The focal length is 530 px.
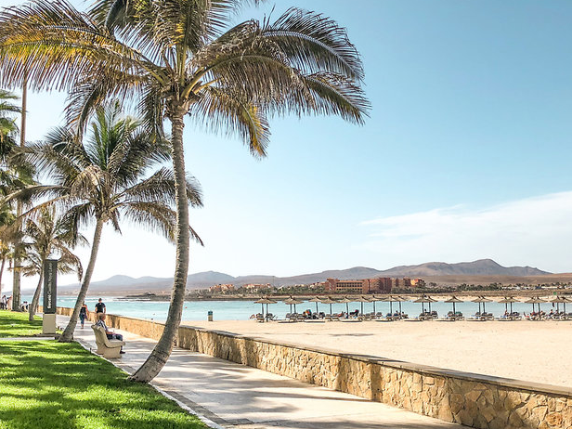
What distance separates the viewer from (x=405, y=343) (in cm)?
2260

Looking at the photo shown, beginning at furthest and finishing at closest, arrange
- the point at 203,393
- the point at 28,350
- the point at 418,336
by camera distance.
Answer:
the point at 418,336 > the point at 28,350 > the point at 203,393

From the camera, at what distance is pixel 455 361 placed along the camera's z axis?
15.3 meters

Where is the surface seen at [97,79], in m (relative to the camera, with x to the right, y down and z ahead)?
(-3.46, -2.48, 9.98)

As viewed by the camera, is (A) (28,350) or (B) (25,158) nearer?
(A) (28,350)

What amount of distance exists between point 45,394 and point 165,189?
29.7 feet

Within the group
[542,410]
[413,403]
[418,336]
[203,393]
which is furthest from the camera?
[418,336]

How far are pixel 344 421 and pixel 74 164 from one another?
13.9 meters

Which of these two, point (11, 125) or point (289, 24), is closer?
point (289, 24)

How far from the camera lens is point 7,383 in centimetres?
831

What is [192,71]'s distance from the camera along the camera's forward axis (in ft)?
32.8

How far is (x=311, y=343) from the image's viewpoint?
912 inches

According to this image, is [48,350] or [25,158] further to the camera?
[25,158]

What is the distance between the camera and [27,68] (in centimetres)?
906

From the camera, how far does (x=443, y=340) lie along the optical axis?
24145mm

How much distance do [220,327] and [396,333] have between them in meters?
12.7

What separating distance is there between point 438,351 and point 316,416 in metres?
13.0

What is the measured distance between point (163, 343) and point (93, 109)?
4886 millimetres

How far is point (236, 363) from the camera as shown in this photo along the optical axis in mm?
12807

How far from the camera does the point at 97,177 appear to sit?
14012mm

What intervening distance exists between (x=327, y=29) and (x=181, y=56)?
259 cm

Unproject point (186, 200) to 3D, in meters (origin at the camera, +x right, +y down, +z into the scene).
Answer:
(-1.82, -0.26, 9.83)

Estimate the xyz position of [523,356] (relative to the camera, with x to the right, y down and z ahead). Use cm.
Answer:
(780, 466, 1704)
